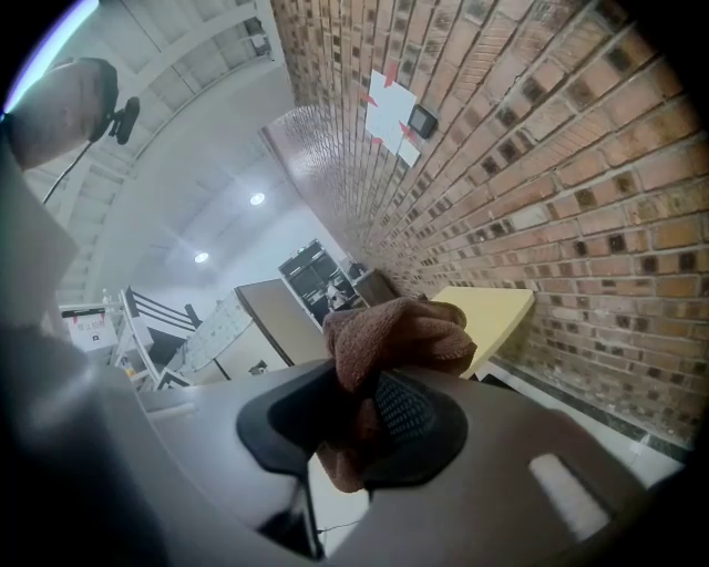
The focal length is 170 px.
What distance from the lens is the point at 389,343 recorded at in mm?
98

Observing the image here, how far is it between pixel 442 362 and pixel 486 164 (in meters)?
0.544

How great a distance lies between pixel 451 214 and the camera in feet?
2.017

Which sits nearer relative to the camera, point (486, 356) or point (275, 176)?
point (486, 356)

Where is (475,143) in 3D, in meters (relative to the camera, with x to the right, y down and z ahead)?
(0.333, -0.366, 0.327)

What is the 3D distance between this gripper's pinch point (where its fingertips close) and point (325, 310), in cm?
600.9

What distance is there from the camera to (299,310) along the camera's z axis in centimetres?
239.9

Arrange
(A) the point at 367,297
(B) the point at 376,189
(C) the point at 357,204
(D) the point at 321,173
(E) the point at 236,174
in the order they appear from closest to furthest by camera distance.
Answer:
(B) the point at 376,189 → (C) the point at 357,204 → (D) the point at 321,173 → (A) the point at 367,297 → (E) the point at 236,174

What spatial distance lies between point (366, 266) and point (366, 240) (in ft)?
5.151

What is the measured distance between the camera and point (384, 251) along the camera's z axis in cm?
178.9

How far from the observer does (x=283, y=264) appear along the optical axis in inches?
225.24

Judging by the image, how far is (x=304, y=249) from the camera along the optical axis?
5829 mm

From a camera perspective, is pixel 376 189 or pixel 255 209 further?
pixel 255 209

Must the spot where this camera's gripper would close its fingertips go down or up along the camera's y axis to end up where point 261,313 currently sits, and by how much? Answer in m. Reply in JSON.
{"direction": "down", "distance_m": 0.360}

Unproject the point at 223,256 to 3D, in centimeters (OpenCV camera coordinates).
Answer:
(-490.7, -73.9, 529.2)

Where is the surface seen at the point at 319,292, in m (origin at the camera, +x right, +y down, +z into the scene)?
(-1.261, 0.600, 5.900)

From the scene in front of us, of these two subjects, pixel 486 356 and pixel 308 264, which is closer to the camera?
pixel 486 356

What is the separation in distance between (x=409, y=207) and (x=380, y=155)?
12.24 inches

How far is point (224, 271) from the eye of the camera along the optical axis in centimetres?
533.5

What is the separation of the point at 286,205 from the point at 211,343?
5304mm

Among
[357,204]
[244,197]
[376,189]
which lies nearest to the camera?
[376,189]

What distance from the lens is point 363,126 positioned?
2.126 ft

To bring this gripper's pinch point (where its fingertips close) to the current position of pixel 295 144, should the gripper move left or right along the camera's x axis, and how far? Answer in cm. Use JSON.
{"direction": "left", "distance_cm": 77.2}

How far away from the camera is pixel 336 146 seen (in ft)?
3.337

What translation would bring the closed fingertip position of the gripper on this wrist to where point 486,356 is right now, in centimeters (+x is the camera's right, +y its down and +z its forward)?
(40.9, 19.1, 29.7)

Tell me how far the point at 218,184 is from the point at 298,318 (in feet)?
16.493

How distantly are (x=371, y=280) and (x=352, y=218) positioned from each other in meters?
0.927
